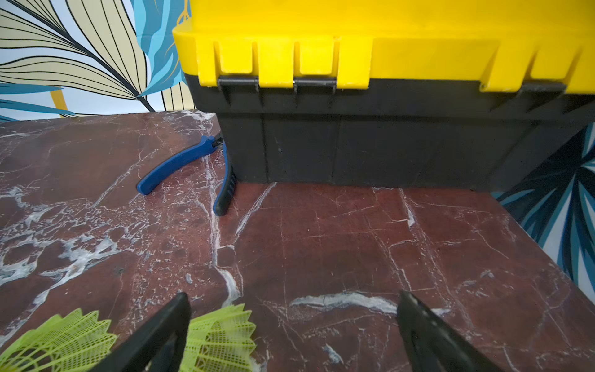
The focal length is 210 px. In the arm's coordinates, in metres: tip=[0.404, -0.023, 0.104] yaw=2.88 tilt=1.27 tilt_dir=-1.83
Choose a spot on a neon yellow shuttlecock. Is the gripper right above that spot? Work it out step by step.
Neon yellow shuttlecock: at (69, 344)
Going straight down, the gripper lands at: (293, 347)
Offset right in the picture ≈ -0.157 m
Offset up in the picture ≈ -0.003 m
Picture right, in the arm's axes = (cos(yaw), sin(yaw)) = (cos(2.88), sin(2.88)) = (-0.966, 0.259)
Picture up, in the arm's axes = (-sin(yaw), cos(yaw)) = (-0.259, -0.966)
Move = offset right × picture right + offset up × picture up = -0.157 × (-0.966, 0.259) + (-0.003) × (-0.259, -0.966) = (0.152, -0.038) m
Target = tip + move = (0.404, -0.023) + (0.152, -0.038) = (0.556, -0.061) m
Distance to move = √(0.152² + (-0.038)²) = 0.157 m
Lined up (within 0.02 m)? 0.157 ≥ 0.02, so no
